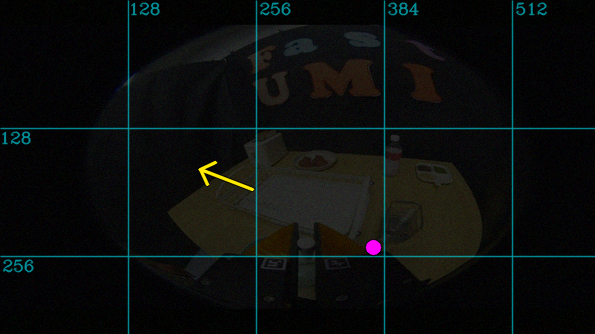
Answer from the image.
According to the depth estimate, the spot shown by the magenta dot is 24 centimeters from the camera.
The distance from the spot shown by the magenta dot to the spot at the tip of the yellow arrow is 112 centimeters.
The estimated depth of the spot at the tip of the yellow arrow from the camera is 83 centimeters.
